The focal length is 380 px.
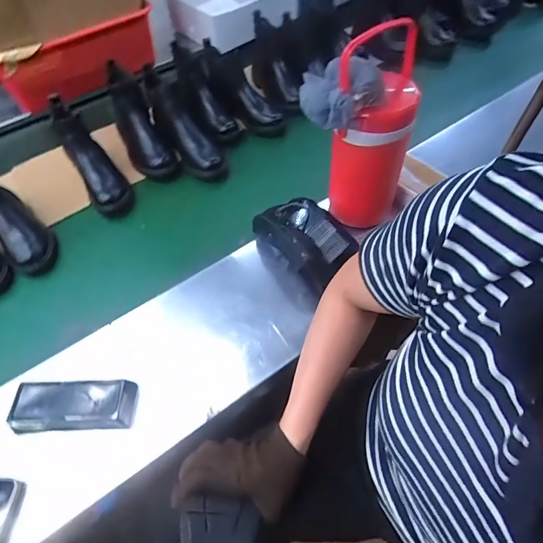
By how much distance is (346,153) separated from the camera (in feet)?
1.872

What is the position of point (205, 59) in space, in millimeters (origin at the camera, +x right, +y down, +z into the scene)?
(-147, -472, 848)

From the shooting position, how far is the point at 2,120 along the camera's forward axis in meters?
1.027

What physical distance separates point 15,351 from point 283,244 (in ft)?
1.699

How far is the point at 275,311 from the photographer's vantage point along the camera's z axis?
63.5 cm

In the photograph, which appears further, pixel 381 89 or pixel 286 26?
pixel 286 26

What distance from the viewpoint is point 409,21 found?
0.492m

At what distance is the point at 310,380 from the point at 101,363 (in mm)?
332

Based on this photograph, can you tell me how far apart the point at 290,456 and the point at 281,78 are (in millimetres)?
843

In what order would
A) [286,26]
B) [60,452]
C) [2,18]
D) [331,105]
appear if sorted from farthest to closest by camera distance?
[286,26], [2,18], [60,452], [331,105]

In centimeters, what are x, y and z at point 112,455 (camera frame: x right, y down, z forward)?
(-22.2, 25.7, 53.1)

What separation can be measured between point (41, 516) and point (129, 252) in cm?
44.0

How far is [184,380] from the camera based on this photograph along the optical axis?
0.592 meters

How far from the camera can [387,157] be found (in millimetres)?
568

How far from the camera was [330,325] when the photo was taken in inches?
18.61

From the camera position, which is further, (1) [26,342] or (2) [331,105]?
(1) [26,342]

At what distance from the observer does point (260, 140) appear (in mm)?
918

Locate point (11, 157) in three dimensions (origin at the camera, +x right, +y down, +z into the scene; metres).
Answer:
(-0.687, -0.302, 1.004)

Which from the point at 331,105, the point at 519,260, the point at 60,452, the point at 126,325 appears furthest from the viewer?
the point at 126,325

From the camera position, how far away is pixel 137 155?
83.5 centimetres

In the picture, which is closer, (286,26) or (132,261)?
(132,261)

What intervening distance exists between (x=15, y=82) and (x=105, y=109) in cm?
20.1

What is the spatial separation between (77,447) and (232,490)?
0.251 meters
